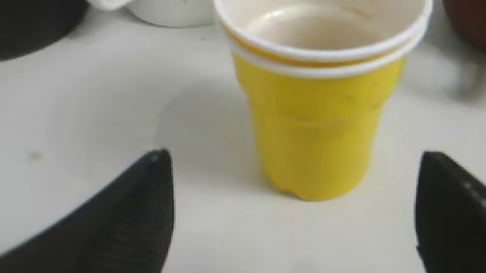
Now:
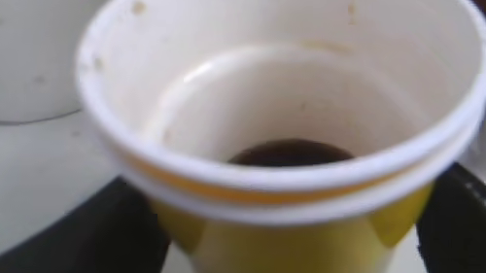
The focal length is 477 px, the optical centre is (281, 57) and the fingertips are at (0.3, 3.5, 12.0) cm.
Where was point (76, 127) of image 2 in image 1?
[202, 35]
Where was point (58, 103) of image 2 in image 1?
[193, 18]
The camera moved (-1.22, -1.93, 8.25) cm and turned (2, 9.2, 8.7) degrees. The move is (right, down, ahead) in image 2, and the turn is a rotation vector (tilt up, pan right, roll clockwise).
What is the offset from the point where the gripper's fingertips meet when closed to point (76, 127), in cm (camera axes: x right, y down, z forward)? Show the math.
Same point in image 1: (202, 35)
Lens distortion: small
With the camera's turn undone = (202, 35) rotated by (-2, -9.2, -8.7) degrees = (120, 70)
Shift in y = 70 - 127 = -57 px
Pixels from centre = 70 - 57 = 13 px
Depth = (focal length * move down - pixels from centre * move ahead) / shift = (477 * (-1.93) - 13 * 8.25) / (-57) = (-920.61 - 107.25) / (-57) = -1027.86 / (-57) = 18.0 cm
Right of the camera = (x - centre x) * depth / focal length = (76 - 281) * 18.0 / 477 = -7.7 cm
Down from the camera = (y - centre y) * depth / focal length = (127 - 57) * 18.0 / 477 = 2.6 cm
From the fingertips = (right, down, depth) - fingertips = (-7.7, 2.6, 18.0) - (0.3, 3.5, 12.0) = (-8.0, -0.9, 6.0) cm
Is that point where the fingertips would close? no
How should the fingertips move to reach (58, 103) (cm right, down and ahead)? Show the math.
Same point in image 1: (193, 18)
Lens distortion: small
With the camera's turn undone = (193, 18) rotated by (-2, -9.2, -8.7) degrees = (107, 54)
Shift in x = 107 - 58 = 49 px
Pixels from centre = 107 - 281 = -174 px
Depth = (focal length * move right - pixels from centre * move ahead) / shift = (477 * (-1.22) - (-174) * 8.25) / 49 = (-581.94 - (-1435.5)) / 49 = 853.56 / 49 = 17.4 cm
Right of the camera = (x - centre x) * depth / focal length = (58 - 281) * 17.4 / 477 = -8.1 cm
Down from the camera = (y - centre y) * depth / focal length = (103 - 57) * 17.4 / 477 = 1.7 cm
From the fingertips = (right, down, depth) - fingertips = (-8.1, 1.7, 17.4) - (0.3, 3.5, 12.0) = (-8.4, -1.8, 5.4) cm
Is that point where the fingertips would close? no
